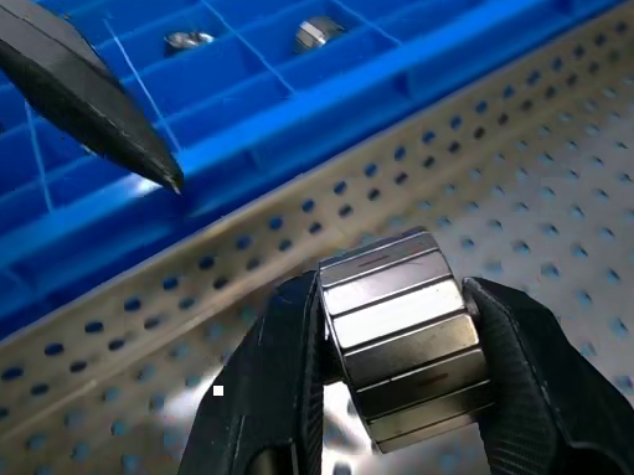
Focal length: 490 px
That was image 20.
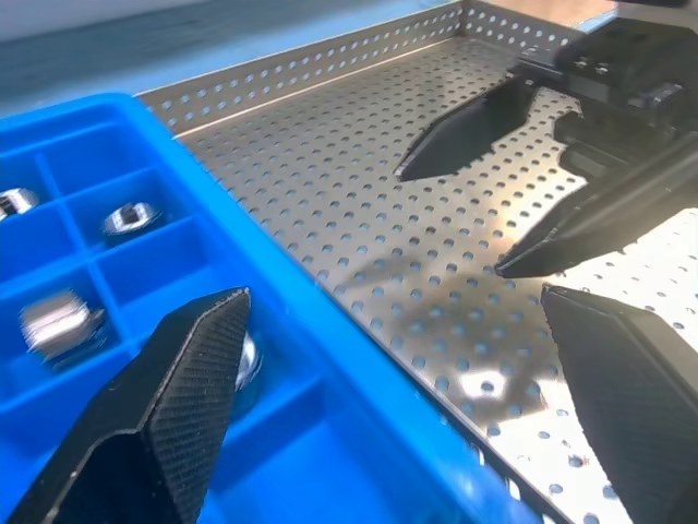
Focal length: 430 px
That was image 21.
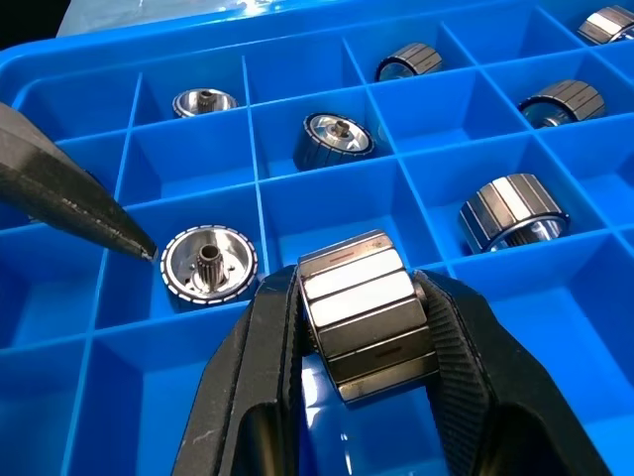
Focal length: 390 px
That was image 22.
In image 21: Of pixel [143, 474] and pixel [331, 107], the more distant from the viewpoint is pixel [331, 107].
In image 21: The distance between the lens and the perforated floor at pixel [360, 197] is 0.308 m.
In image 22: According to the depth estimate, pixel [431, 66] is 0.185 m from the camera.
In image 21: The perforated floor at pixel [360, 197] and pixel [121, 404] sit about 0.258 m from each other.
